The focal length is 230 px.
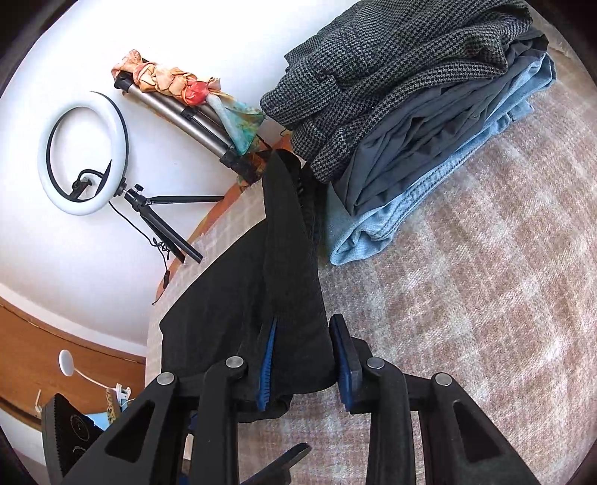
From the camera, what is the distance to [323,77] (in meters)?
0.111

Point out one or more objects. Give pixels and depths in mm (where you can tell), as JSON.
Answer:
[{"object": "tripod", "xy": [84, 157]}, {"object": "scarf", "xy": [194, 100], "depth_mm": 229}]

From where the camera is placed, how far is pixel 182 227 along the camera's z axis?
522 millimetres

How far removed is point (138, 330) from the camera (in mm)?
1187

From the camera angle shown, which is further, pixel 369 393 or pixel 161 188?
pixel 161 188

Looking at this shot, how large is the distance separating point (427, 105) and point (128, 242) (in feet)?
2.364

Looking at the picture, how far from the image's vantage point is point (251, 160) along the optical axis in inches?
12.77

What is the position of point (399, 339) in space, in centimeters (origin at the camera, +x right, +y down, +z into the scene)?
(5.9, 4.9, 12.4)

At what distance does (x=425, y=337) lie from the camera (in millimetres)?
113

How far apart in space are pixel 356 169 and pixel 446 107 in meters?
0.067

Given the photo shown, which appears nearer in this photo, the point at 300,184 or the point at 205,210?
the point at 300,184

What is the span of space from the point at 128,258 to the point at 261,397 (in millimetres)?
753

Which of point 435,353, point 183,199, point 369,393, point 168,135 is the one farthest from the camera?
point 183,199

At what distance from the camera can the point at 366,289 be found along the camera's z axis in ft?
0.503

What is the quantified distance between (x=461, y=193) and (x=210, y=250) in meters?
0.370

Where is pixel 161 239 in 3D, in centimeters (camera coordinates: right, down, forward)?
(-28.5, -3.9, 41.0)

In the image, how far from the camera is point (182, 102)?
0.235 meters

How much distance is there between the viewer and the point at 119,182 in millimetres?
312
